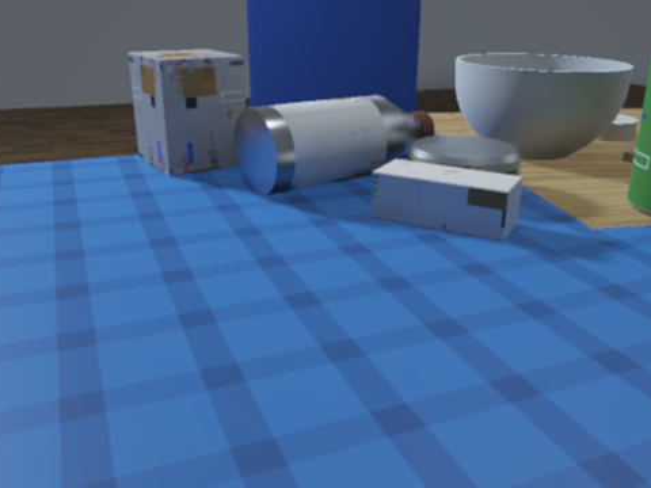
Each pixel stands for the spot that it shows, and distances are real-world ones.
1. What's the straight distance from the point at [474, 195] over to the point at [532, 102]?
0.181 m.
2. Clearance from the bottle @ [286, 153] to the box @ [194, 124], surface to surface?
0.050 m.
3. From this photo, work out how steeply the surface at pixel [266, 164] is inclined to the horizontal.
90°.
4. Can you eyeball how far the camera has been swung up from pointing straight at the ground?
68°.
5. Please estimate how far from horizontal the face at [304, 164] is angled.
80°.
